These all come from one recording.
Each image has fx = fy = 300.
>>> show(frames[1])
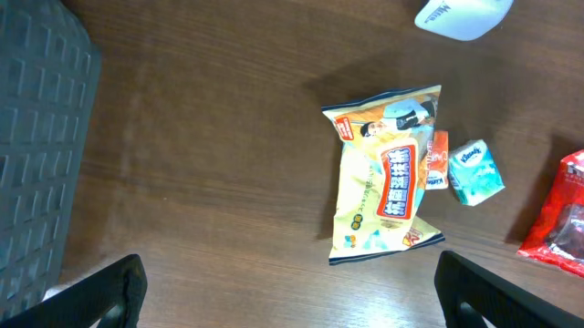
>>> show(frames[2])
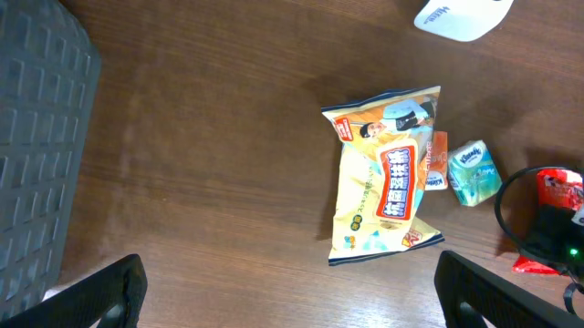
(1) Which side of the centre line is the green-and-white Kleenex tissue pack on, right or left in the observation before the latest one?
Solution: right
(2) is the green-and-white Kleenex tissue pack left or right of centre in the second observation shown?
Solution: right
